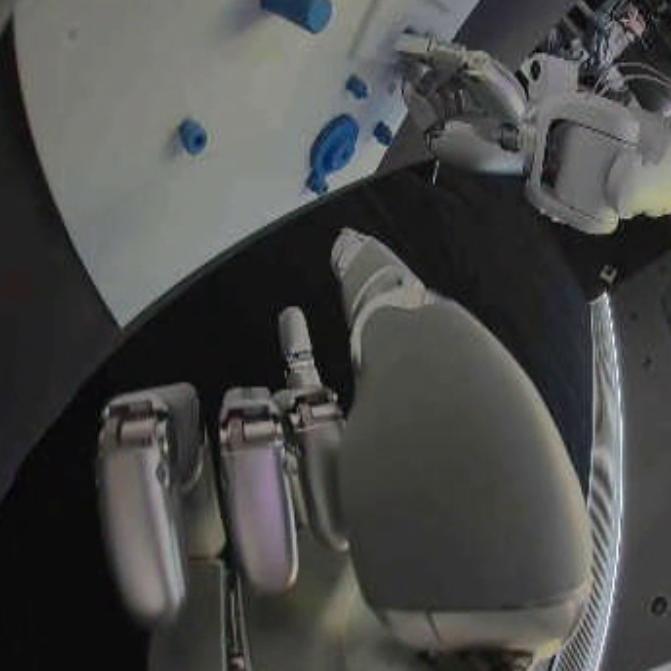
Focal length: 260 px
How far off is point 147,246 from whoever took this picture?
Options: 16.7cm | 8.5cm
16.7cm
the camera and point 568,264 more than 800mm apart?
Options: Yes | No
Yes
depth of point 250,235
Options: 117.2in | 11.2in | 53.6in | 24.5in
11.2in
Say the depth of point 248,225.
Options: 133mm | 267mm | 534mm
267mm
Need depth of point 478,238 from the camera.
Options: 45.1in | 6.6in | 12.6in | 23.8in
45.1in
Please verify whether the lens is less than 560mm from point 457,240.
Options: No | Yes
No
